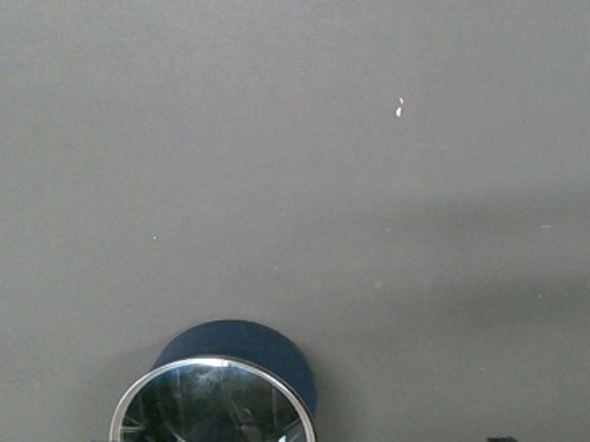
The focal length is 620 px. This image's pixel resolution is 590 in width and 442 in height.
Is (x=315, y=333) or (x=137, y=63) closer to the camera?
(x=137, y=63)

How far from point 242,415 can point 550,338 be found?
28.8cm

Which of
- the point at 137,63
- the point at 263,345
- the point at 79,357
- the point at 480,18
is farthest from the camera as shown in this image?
the point at 79,357

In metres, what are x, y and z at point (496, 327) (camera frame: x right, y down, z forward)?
(0.186, 0.098, 0.557)

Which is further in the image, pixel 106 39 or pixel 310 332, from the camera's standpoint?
pixel 310 332

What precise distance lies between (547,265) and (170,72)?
363 millimetres

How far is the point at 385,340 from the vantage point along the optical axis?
570mm

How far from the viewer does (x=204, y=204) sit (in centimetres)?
55.0

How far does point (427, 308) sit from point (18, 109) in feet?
1.285

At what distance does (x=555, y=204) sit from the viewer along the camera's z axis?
0.522m

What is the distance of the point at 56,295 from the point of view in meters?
0.586

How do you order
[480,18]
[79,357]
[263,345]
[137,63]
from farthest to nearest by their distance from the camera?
[79,357], [263,345], [137,63], [480,18]

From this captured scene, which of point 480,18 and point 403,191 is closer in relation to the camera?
point 480,18

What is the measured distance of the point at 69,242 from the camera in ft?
1.871

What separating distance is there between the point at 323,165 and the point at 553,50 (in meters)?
0.210

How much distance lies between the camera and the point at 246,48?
0.512m

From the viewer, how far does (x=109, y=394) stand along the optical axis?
610 millimetres

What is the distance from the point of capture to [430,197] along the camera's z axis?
531mm

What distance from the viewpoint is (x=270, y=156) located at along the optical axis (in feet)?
1.751

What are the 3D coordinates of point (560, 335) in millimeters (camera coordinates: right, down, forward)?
(246, 106, 553)

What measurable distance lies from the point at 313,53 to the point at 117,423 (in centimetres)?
34.2

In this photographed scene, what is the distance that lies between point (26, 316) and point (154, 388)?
0.167 meters

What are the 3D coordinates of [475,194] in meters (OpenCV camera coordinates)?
(0.156, -0.023, 0.526)
